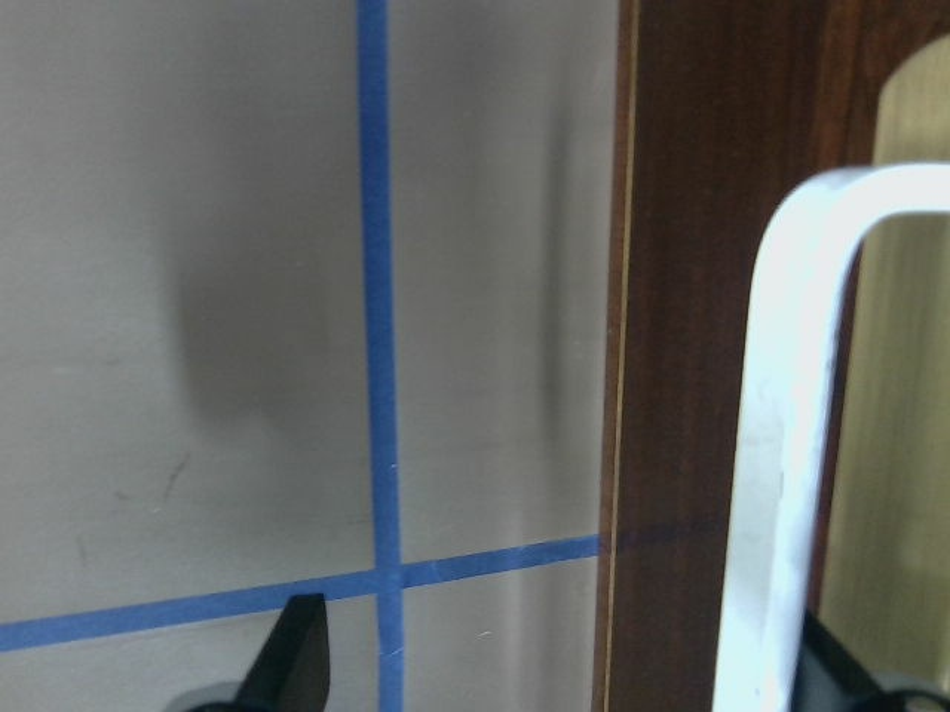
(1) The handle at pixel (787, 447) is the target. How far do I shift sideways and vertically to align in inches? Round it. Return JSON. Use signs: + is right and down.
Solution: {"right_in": 2, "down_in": -2}
